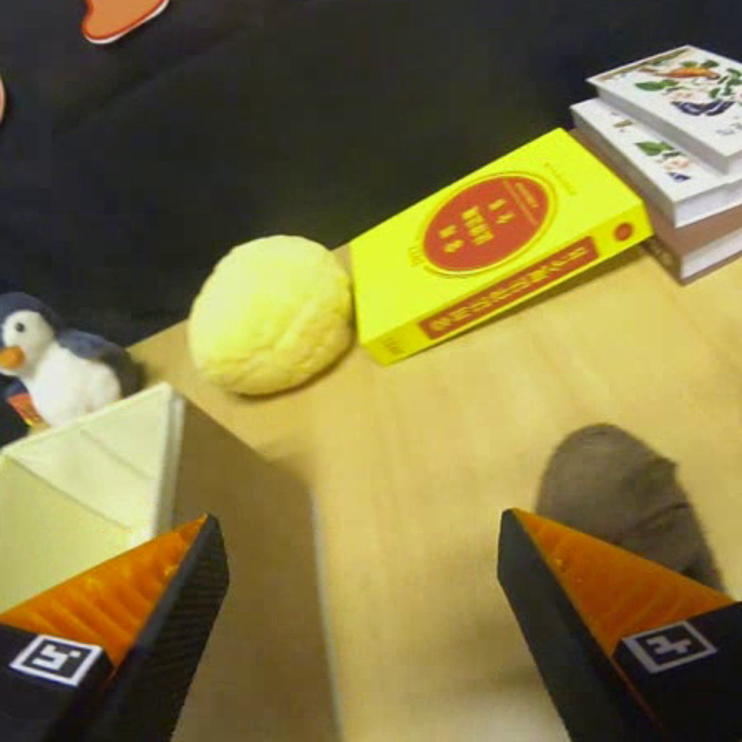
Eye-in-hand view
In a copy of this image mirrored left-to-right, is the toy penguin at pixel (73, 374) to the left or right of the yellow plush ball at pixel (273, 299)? Right
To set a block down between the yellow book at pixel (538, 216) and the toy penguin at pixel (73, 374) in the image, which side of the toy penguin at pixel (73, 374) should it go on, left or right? Right
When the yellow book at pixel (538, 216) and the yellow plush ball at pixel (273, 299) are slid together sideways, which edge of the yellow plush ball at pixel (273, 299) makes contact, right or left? Right
